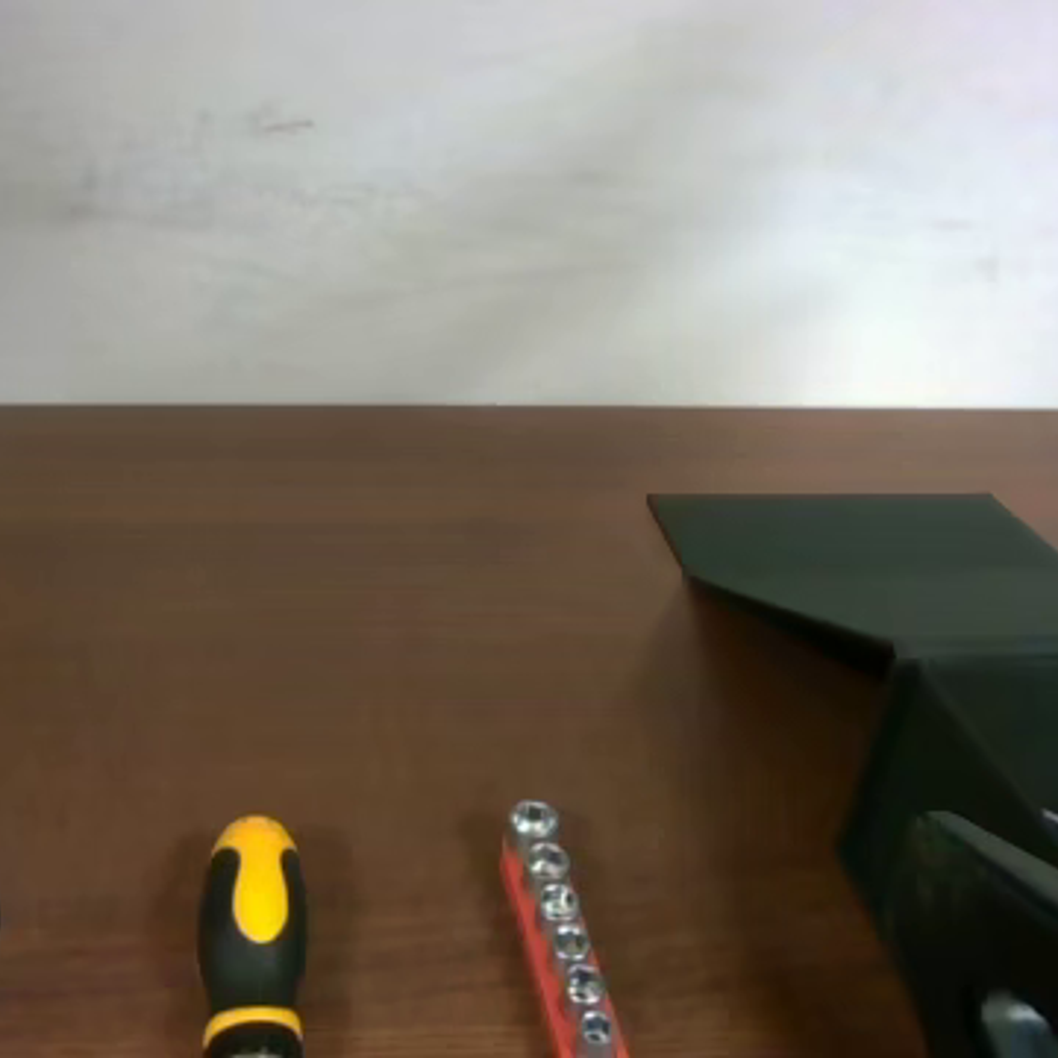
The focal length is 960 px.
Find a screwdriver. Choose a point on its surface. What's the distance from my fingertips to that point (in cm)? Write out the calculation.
Where the fingertips would meet: pixel (440, 869), depth ≈ 9.5 cm
Screwdriver: pixel (254, 915), depth ≈ 25.1 cm
Ahead = object depth - fingertip depth = 25.1 - 9.5 = 15.6 cm
Right of the fingertips ≈ -5.1 cm
Down from the fingertips ≈ 6.8 cm
Straight-line distance = sqrt(ahead^2 + right^2 + down^2) = sqrt(15.6^2 + (-5.1)^2 + 6.8^2) = 17.8 cm
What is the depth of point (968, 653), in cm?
27.8
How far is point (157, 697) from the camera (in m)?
0.37
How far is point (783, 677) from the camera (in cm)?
39.8
